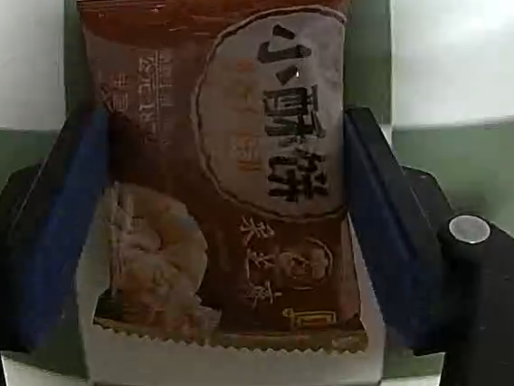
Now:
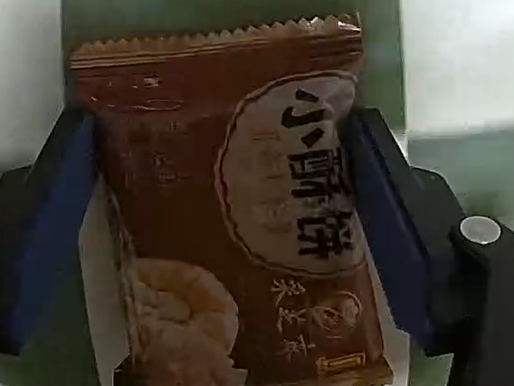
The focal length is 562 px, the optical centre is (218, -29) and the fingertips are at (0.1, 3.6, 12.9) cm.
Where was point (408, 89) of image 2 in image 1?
[395, 81]
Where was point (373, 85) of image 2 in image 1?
[360, 75]
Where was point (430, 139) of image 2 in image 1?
[415, 131]
